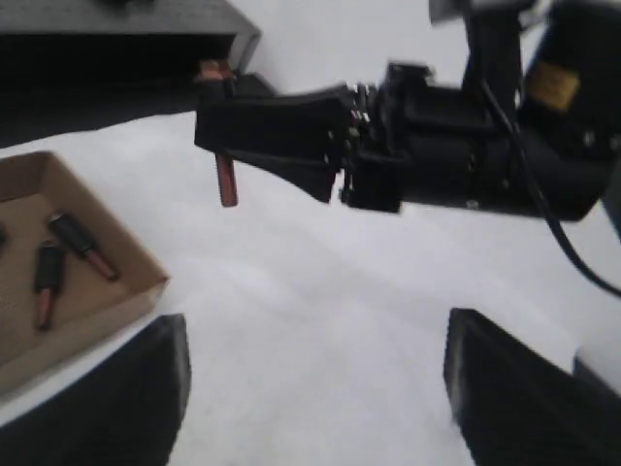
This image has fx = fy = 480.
(1) Can you measure the spot at (478,272) to the spot at (60,17)?
(A) 176.0cm
(B) 292.1cm
(C) 63.9cm
(D) 106.0cm
Solution: (C)
(2) Compute the norm of the vector from the spot at (376,111) to the spot at (568,198).
(A) 16.9cm
(B) 6.3cm
(C) 3.9cm
(D) 10.3cm
Solution: (D)
(3) What's the distance to the spot at (376,111) from the camera position?
(A) 24.9cm
(B) 49.3cm
Solution: (A)
(4) Distance of the spot at (478,272) from the lens?
(A) 141.2cm
(B) 67.4cm
(C) 15.4cm
(D) 32.2cm
Solution: (B)
(5) Looking at this photo, what's the depth of the spot at (119,306)?
(A) 56.7cm
(B) 37.7cm
Solution: (B)
